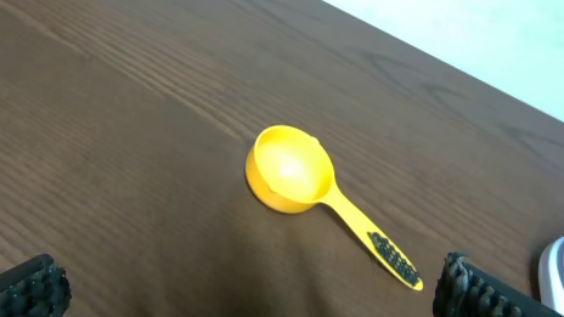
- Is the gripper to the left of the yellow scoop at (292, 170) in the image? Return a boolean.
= True
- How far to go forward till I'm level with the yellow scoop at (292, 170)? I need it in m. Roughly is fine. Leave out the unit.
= 0.19
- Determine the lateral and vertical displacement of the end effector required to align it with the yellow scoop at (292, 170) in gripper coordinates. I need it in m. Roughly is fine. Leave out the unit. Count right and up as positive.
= 0.03, -0.08
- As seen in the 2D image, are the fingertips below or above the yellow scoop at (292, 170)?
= Below
